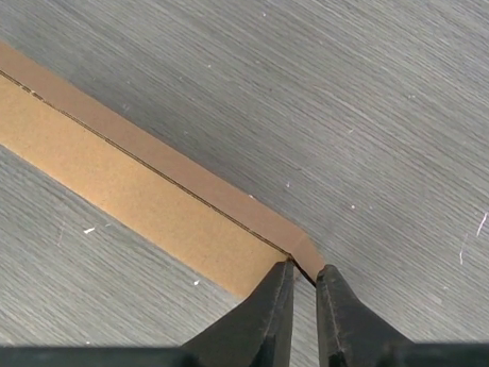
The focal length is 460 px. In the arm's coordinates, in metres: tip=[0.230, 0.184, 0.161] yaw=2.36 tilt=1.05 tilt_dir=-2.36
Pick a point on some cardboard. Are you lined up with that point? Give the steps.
Cardboard: at (136, 179)
Spot straight below the gripper: (305, 285)
Offset right in the image: about -0.059 m
Offset up in the image: about 0.034 m
Image right, in the arm's axes = (cos(yaw), sin(yaw)) = (cos(2.36), sin(2.36)) = (-0.710, 0.704)
Image up, in the arm's axes = (-sin(yaw), cos(yaw)) = (-0.704, -0.710)
Move = offset right * image right + offset up * image up = -0.059 * (-0.710, 0.704) + 0.034 * (-0.704, -0.710) = (0.018, -0.066) m
Goal = tip + move = (0.230, 0.184) + (0.018, -0.066) = (0.248, 0.118) m
Length of the move = sqrt(0.018^2 + (-0.066)^2) = 0.068 m
Lined up (within 0.02 m)? 0.068 >= 0.02, so no
